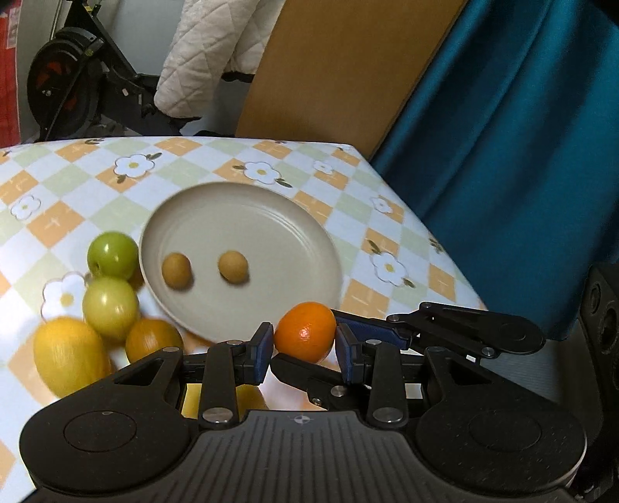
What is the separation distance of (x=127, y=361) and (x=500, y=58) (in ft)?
2.38

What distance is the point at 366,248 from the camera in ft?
1.24

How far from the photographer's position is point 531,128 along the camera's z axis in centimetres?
35.0

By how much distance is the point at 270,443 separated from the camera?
0.05 metres

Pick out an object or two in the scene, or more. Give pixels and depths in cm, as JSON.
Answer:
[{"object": "darker orange fruit", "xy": [153, 341], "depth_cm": 17.0}, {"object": "checked floral tablecloth", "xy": [386, 240], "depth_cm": 40.9}, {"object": "beige plate", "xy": [271, 209], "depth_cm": 33.3}, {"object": "yellow lemon", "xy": [69, 353], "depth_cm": 12.7}, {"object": "orange mandarin", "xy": [305, 332], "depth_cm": 15.2}]

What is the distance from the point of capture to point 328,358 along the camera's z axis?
25.4 cm

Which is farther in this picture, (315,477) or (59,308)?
(59,308)

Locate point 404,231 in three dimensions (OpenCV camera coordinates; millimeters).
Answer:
(161, -50, 445)

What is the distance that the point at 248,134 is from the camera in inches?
23.99

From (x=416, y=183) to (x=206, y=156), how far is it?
1.522 feet

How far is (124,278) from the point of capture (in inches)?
8.00

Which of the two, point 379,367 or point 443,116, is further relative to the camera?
point 443,116

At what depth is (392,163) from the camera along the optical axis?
621 mm

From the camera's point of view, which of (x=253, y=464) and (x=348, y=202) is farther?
(x=348, y=202)

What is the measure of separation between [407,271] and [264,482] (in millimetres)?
373

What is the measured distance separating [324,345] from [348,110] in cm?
55.6

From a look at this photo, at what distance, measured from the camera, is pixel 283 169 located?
429 mm

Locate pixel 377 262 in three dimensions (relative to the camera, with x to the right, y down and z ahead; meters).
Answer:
(0.095, 0.000, 0.367)
